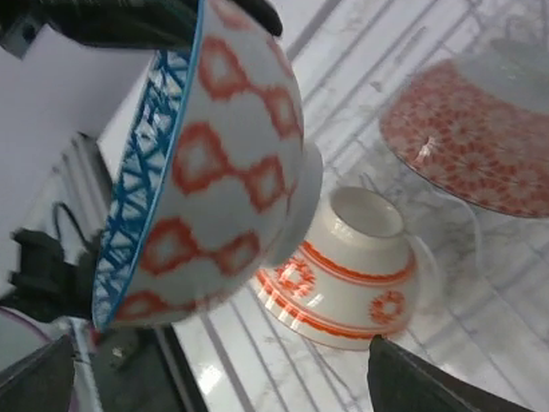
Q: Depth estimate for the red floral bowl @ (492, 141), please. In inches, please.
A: approximately 10 inches
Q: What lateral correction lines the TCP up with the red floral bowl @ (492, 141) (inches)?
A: 5 inches to the right
